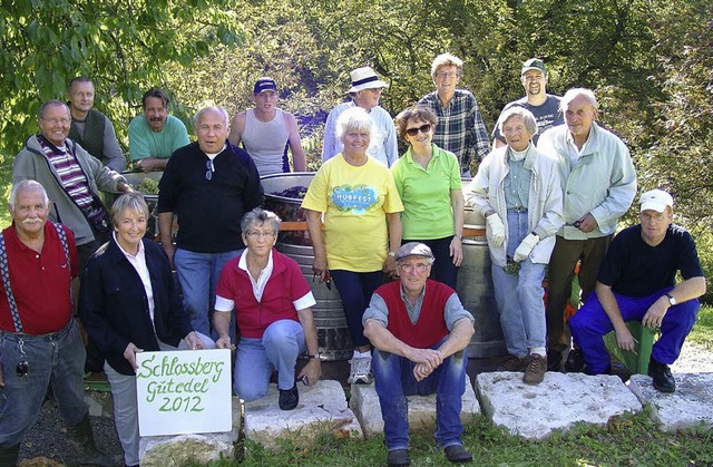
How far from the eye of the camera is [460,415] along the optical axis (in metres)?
4.58

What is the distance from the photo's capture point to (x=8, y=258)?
13.1 ft

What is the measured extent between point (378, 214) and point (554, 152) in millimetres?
1301

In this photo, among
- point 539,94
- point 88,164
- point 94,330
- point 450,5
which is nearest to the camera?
point 94,330

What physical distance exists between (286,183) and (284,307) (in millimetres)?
1496

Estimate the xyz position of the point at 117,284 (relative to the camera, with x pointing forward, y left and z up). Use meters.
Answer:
(4.12, 1.31, -0.28)

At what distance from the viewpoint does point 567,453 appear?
4.26 m

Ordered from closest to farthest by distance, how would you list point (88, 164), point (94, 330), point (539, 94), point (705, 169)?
1. point (94, 330)
2. point (88, 164)
3. point (539, 94)
4. point (705, 169)

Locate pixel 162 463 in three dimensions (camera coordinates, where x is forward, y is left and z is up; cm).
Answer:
(418, 108, -127)

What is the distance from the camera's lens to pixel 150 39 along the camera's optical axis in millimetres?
7637

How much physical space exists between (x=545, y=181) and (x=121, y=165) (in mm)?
3028

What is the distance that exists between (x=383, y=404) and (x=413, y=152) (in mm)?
1700

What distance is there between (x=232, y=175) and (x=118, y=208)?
2.73 ft

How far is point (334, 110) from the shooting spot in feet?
18.8

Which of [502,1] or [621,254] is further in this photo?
[502,1]

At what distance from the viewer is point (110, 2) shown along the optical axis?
23.4ft

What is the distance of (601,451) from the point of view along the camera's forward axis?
430 centimetres

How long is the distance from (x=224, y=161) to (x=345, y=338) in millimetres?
1596

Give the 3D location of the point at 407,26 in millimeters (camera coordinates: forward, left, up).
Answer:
(14250, -959, 3919)

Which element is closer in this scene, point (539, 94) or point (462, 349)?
point (462, 349)

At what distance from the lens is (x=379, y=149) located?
18.3 feet

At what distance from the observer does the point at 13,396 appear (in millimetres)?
4062

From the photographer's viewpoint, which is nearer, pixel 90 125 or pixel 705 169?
pixel 90 125
